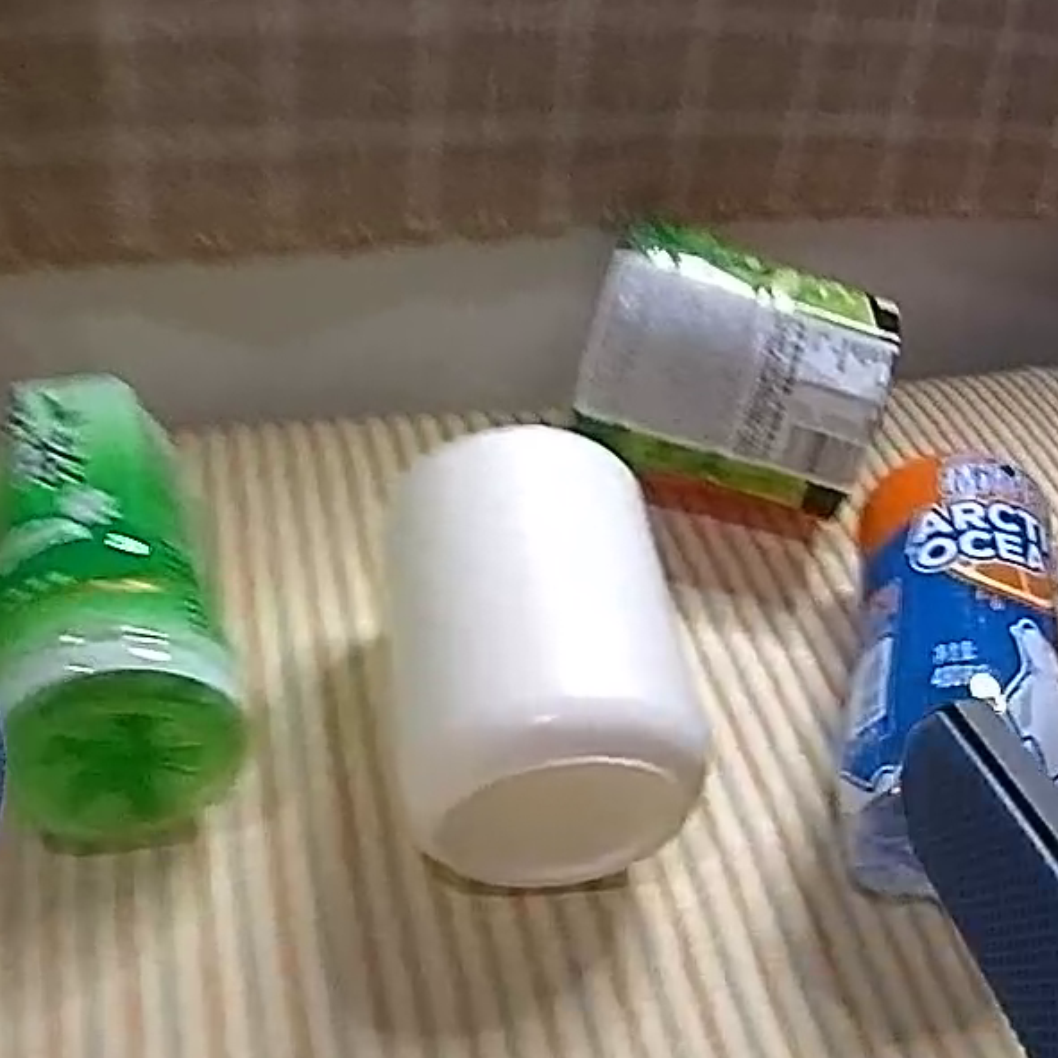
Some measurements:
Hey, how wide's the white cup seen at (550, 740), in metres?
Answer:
0.070 metres
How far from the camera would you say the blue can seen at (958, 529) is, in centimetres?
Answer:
28.5 centimetres
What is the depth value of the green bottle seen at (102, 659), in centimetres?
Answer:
22.0 centimetres
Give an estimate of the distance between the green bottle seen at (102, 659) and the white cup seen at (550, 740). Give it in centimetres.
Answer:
9.5 centimetres
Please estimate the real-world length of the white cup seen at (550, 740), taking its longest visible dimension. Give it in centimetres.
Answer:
11.4 centimetres
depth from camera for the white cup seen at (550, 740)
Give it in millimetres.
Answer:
218 millimetres
